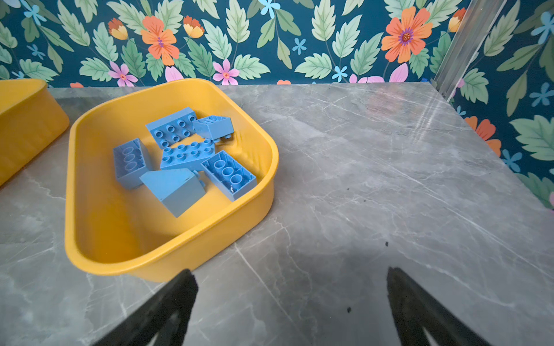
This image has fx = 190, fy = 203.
TCP lateral offset to the yellow bin seen at (167, 254): left by 8 cm
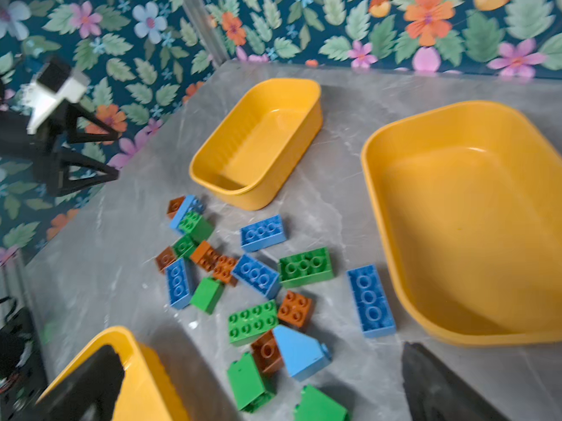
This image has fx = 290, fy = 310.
TCP lateral offset to the green brick seen at (321, 416): right by 6 cm
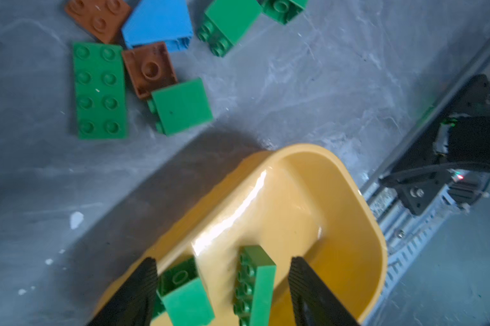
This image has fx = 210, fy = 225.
TCP lateral offset to the eight-stud green brick: left by 9 cm
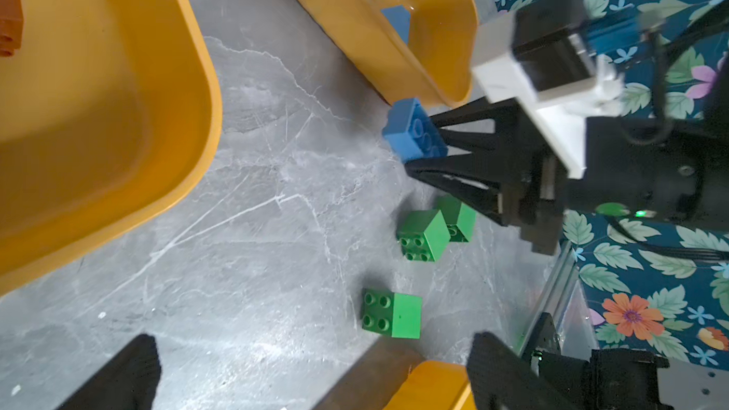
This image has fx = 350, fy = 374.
TCP lateral offset to the brown tray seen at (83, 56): left by 12 cm
